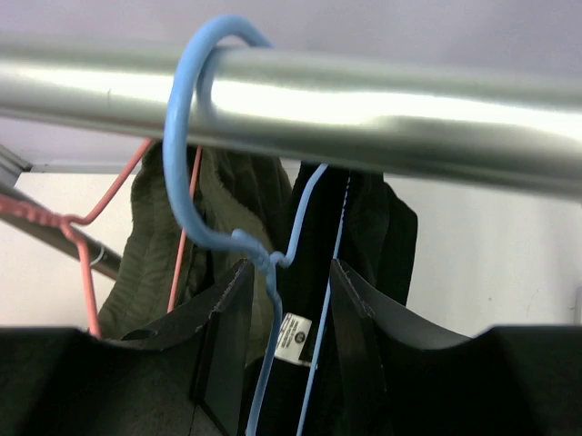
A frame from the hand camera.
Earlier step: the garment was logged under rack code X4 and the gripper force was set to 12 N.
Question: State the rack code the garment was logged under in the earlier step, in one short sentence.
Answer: The garment was logged under rack code X4.

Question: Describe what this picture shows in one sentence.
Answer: A black two-finger gripper is close to a blue hanger hooked over a shiny metal bar, with dark garments and a reddish hanger nearby.

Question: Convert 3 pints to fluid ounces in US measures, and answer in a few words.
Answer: 48 US fluid ounces

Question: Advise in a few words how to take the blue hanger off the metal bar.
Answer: Grip it firmly, lift the hook, then pull away

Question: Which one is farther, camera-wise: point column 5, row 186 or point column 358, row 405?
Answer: point column 5, row 186

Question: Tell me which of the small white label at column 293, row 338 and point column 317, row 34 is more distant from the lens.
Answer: point column 317, row 34

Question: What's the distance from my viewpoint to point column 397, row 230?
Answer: 576 mm

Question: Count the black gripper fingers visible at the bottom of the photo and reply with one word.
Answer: Two

